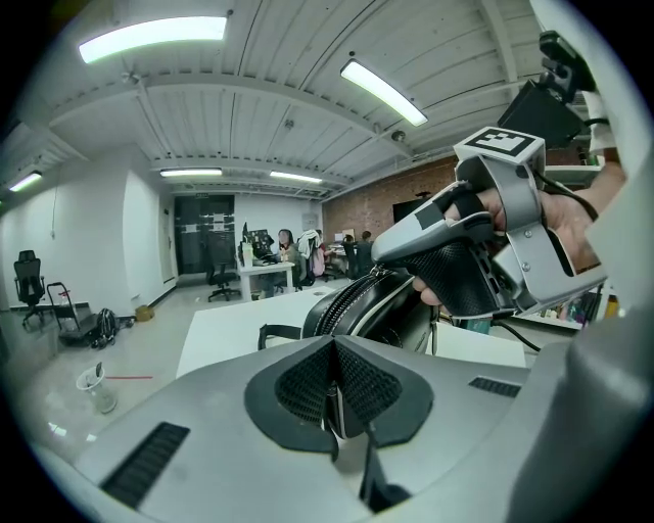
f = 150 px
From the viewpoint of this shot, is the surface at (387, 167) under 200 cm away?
no
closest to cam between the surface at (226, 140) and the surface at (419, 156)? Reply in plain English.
The surface at (226, 140) sits closer.
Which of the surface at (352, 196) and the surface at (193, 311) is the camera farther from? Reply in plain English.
The surface at (352, 196), I'd say.
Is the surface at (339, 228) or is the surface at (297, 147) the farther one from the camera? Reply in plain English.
The surface at (339, 228), by depth.
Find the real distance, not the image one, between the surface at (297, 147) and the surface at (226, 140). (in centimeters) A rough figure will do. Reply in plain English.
It's about 130 cm.
